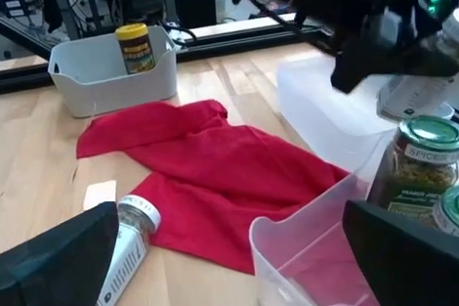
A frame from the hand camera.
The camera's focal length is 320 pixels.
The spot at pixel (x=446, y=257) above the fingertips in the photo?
No.
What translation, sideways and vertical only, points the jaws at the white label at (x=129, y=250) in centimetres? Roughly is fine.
Correction is 7 centimetres to the left and 11 centimetres down.
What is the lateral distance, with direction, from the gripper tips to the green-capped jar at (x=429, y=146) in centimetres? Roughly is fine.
Roughly 15 centimetres to the right for the green-capped jar at (x=429, y=146).
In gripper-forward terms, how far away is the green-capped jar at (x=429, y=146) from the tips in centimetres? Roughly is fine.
Approximately 11 centimetres.
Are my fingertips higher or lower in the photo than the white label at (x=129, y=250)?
In the photo, the fingertips appear higher than the white label at (x=129, y=250).
